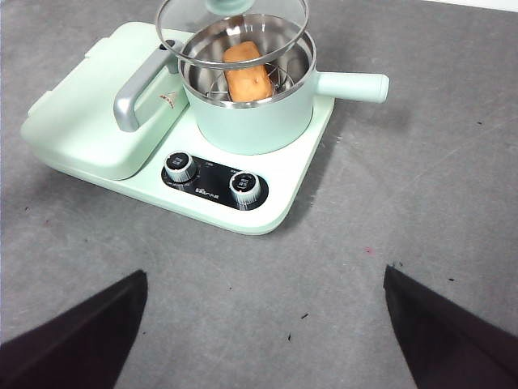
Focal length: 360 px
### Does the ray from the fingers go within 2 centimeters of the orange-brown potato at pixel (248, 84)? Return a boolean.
false

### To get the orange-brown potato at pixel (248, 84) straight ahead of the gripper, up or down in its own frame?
up

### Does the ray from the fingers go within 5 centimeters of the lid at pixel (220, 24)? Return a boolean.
false

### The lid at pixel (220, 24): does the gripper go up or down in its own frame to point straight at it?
up

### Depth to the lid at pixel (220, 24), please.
44.1 centimeters

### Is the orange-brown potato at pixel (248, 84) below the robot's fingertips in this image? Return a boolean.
false

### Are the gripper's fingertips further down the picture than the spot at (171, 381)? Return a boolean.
false

